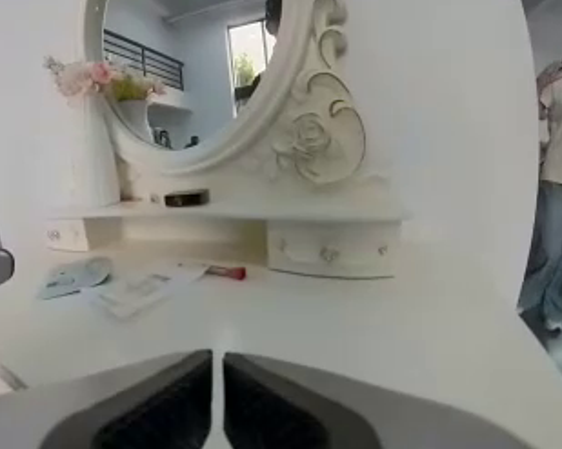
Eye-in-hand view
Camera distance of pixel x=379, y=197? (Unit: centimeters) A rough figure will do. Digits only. 44
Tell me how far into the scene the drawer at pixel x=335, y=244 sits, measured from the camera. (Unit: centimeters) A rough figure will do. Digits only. 35
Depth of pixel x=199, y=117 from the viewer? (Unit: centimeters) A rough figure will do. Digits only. 50
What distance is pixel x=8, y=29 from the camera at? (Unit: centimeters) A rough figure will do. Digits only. 51
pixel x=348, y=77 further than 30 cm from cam Yep
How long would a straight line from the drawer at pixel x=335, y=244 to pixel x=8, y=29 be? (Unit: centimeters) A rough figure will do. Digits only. 117
